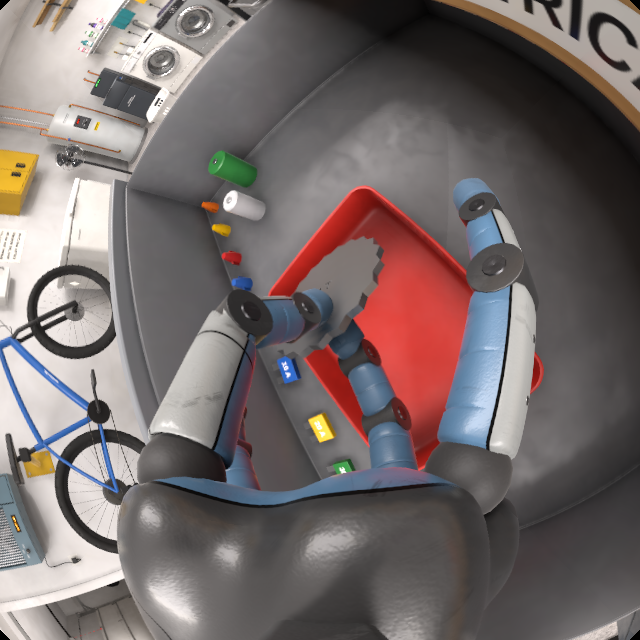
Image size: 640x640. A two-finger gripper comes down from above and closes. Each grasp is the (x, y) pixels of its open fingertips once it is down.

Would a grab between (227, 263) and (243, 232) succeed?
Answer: No

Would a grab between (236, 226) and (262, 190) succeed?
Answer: Yes

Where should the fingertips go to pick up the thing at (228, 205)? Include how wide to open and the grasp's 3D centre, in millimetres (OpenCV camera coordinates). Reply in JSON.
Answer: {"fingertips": [[240, 225], [255, 189]], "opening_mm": 48, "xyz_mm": [-87, -136, 296]}

